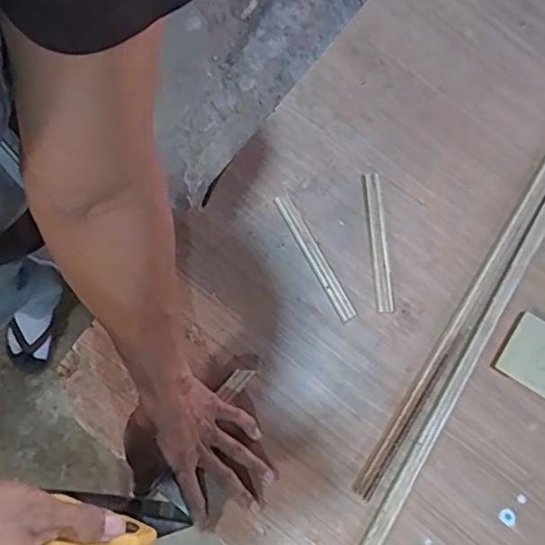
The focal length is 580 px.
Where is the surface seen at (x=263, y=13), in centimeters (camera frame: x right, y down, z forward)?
(-2.3, -64.1, 143.6)

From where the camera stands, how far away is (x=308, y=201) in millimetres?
649

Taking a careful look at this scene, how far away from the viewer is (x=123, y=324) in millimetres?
411

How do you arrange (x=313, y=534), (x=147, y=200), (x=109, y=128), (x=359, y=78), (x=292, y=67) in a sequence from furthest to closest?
(x=292, y=67), (x=359, y=78), (x=313, y=534), (x=147, y=200), (x=109, y=128)

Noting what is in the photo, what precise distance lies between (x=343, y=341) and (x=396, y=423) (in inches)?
3.93

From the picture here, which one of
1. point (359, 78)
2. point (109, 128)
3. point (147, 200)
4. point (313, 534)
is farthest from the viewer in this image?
point (359, 78)

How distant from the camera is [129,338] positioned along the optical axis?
42.3 cm

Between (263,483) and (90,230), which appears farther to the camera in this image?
(263,483)

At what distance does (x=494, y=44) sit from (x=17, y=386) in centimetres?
116.9

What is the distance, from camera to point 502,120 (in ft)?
2.19

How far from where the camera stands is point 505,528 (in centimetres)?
60.1

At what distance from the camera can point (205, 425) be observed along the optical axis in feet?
1.87

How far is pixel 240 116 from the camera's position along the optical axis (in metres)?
1.41

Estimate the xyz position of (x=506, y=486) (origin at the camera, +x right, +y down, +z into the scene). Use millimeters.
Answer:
(247, 226, 611)

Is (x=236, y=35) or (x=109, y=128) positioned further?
(x=236, y=35)

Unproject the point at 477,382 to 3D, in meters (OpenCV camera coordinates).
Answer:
(0.221, 0.119, 0.624)

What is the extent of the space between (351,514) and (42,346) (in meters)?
0.92

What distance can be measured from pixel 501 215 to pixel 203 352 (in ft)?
1.20

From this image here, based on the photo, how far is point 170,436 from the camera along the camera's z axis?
1.706 ft

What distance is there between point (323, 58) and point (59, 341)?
92.7cm

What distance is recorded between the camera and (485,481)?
24.02 inches

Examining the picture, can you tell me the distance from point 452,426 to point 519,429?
0.07 meters

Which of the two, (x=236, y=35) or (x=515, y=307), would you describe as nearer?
(x=515, y=307)
